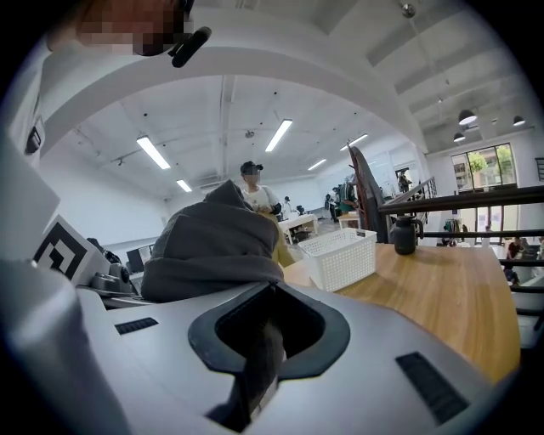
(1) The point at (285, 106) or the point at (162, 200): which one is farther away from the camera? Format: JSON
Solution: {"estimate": "point at (162, 200)"}
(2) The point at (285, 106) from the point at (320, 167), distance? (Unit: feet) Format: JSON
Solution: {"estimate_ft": 12.8}
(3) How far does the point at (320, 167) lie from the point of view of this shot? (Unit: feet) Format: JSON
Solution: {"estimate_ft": 19.2}
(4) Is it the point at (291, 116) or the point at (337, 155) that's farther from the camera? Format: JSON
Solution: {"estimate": "point at (337, 155)"}
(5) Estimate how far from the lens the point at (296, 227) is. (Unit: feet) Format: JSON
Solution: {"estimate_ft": 14.8}
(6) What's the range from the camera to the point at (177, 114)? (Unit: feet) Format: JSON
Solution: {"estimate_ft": 5.5}
